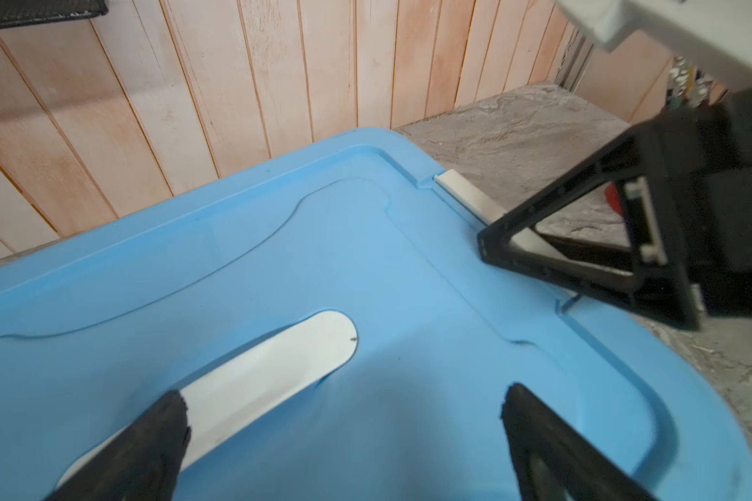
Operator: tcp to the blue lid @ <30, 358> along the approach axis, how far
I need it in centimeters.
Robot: 3.9 centimeters
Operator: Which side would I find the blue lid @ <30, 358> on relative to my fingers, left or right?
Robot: left
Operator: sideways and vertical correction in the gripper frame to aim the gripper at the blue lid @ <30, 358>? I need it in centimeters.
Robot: 13.2 centimeters left and 2.4 centimeters down
